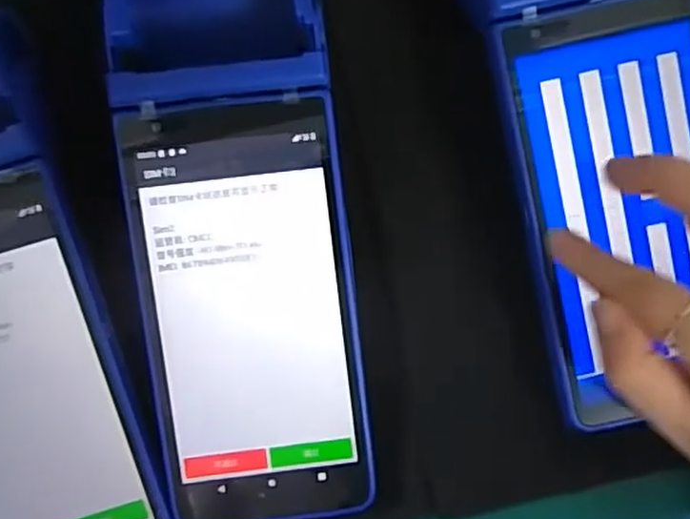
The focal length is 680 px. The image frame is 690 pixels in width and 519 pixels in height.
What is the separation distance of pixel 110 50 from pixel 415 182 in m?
0.131

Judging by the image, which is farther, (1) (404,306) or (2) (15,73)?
(1) (404,306)

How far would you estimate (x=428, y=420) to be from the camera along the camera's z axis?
0.944 ft

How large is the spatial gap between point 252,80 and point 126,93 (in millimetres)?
44

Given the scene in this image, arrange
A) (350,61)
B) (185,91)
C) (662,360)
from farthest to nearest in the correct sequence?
(350,61) > (185,91) > (662,360)

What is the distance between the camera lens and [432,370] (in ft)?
0.956

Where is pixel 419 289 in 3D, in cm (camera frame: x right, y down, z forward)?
(3.2, 1.3, 29.3)

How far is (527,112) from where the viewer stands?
25.4 centimetres

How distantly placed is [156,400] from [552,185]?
0.559 ft

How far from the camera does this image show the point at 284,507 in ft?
0.859

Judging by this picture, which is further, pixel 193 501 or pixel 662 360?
pixel 193 501

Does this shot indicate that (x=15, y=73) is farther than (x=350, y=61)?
No

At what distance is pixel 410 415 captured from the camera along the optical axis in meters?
0.287

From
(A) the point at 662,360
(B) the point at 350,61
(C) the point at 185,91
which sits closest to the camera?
(A) the point at 662,360

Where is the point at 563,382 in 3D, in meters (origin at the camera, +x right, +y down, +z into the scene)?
(0.086, 0.048, 0.266)

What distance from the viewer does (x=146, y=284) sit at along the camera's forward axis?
0.832ft

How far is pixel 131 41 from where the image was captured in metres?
0.247

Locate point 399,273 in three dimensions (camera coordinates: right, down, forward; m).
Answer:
(0.024, 0.006, 0.292)

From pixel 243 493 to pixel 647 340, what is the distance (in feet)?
0.521

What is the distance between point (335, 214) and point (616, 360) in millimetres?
111

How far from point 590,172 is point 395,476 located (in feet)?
0.476

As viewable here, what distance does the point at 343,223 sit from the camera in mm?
256

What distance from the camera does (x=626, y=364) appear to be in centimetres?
22.7
